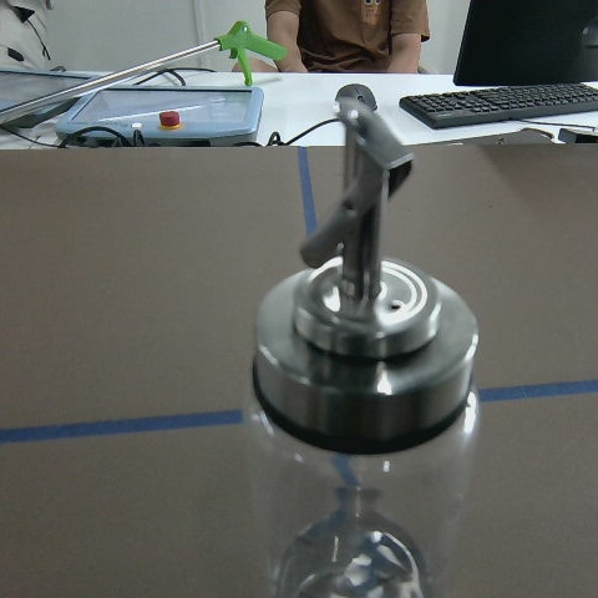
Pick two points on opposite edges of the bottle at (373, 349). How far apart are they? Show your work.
Real span: about 4.8 cm
Opposite edges: (257, 349), (474, 349)
Span in pixels = 474 - 257 = 217 px
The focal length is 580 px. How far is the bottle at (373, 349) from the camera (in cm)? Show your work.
Distance = focal length * real span / span in pixels = 580 * 4.8 / 217 = 12.8 cm
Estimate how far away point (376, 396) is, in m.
0.116
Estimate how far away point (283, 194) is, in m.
0.552
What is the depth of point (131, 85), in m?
1.063
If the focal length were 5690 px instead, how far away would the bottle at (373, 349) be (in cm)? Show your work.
Distance = focal length * real span / span in pixels = 5690 * 4.8 / 217 = 125.9 cm
